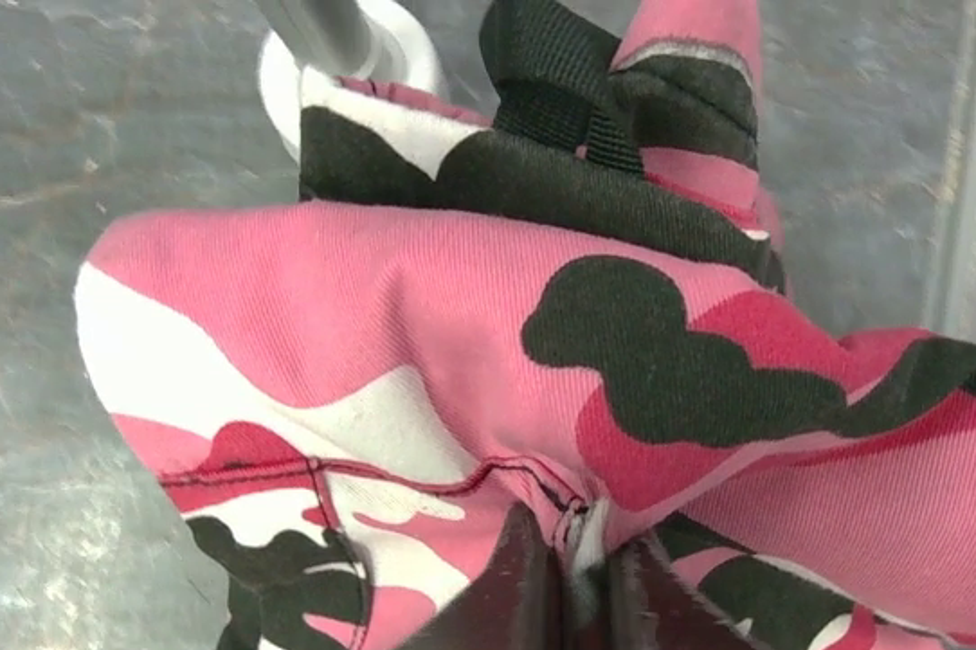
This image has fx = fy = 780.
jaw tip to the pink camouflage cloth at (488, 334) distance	5 centimeters.
